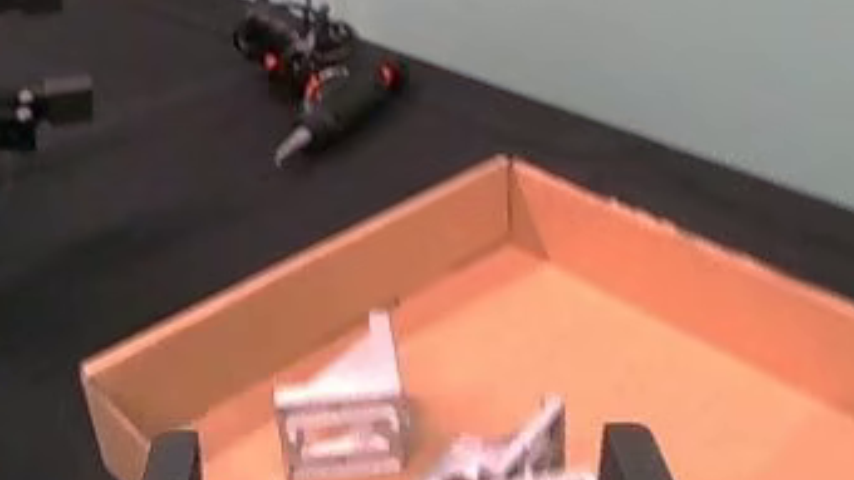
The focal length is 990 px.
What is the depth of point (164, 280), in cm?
43.4
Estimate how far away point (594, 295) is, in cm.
39.9
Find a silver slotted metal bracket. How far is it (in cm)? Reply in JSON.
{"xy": [342, 418], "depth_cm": 30.5}
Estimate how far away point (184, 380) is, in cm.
34.2
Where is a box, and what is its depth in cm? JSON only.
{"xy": [807, 413], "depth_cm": 33.1}
